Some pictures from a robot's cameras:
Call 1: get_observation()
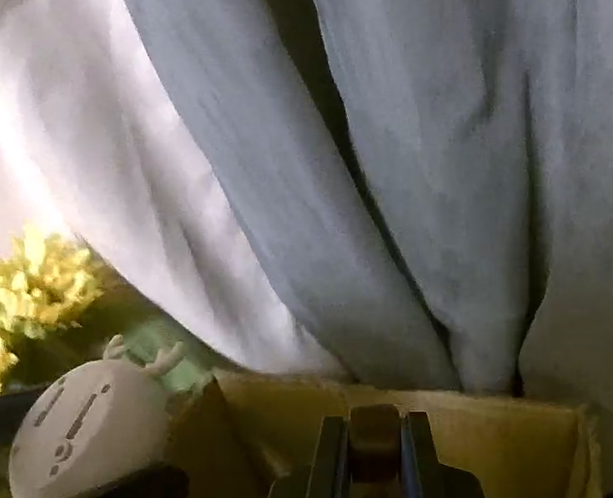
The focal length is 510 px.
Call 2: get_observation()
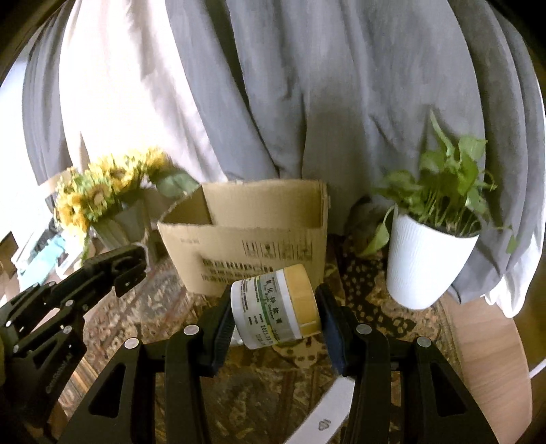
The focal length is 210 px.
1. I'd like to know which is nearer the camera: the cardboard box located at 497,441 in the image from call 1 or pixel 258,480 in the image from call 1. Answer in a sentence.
I'd say the cardboard box located at 497,441 in the image from call 1.
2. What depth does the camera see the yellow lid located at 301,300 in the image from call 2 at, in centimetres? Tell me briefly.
9 cm or so.
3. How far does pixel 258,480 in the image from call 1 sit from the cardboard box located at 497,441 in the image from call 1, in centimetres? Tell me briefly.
Somewhere around 19 cm.
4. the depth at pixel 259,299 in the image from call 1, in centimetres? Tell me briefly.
40 cm.
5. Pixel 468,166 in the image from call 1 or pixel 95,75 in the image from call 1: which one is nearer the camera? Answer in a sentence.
That would be pixel 468,166 in the image from call 1.
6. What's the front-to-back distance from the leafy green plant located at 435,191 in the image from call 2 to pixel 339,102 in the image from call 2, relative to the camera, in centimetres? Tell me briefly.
Estimated 4 cm.
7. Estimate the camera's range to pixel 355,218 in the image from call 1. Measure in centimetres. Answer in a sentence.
I'd estimate 24 cm.
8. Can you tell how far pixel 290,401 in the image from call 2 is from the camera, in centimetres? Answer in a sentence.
Its depth is about 19 cm.
